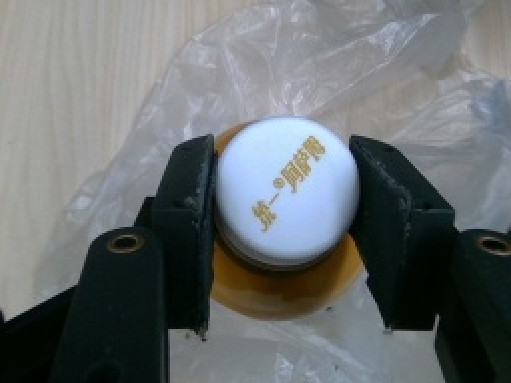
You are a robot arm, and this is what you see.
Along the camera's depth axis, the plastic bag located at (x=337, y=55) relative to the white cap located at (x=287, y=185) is farther.
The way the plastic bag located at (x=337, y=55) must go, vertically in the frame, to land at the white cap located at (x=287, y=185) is down.
